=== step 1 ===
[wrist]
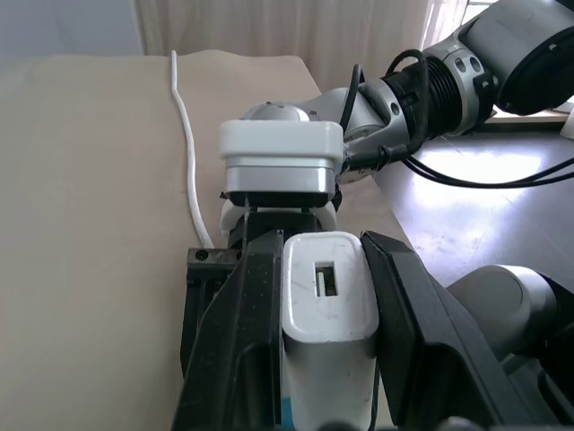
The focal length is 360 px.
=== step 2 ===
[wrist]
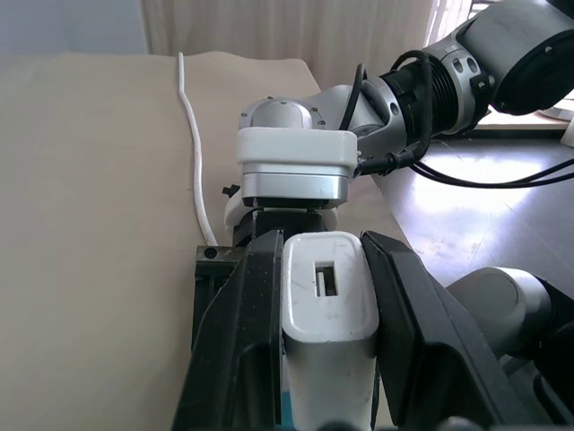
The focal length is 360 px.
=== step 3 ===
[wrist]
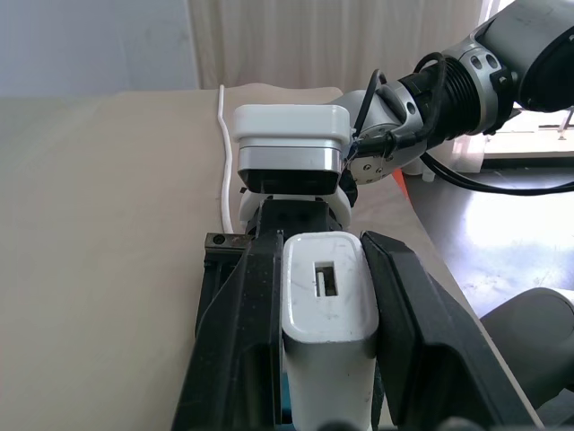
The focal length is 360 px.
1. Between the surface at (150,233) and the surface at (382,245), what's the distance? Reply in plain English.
They're about 23.3 cm apart.
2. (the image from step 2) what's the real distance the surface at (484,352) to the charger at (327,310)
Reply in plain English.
Approximately 3.1 cm.
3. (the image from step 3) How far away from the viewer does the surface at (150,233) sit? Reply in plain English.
27.8 cm.
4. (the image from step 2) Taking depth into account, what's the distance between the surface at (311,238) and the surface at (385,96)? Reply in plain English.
I'd say 16.6 cm.
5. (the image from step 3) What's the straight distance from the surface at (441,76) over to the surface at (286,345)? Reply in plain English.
21.8 cm
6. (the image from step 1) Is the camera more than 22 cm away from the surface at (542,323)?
Yes.
